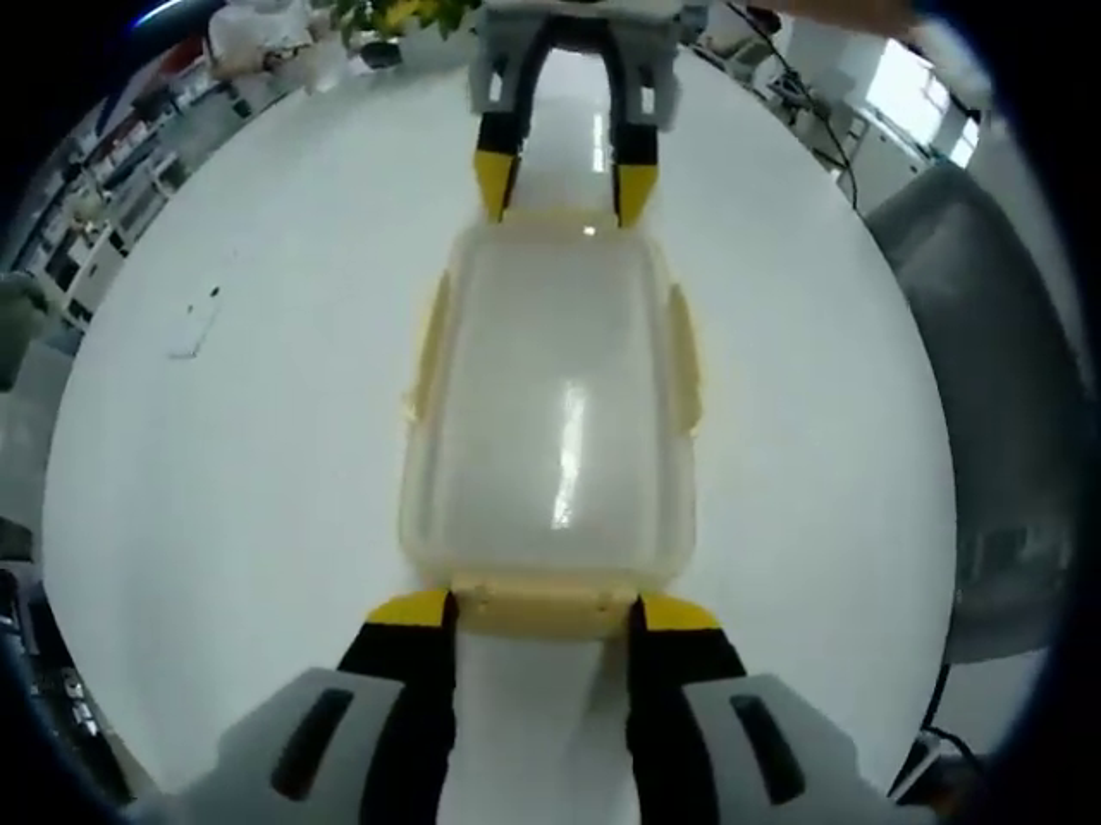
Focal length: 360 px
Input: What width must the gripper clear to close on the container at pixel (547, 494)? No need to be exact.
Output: 11cm
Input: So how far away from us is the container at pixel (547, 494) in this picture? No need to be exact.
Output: 13cm
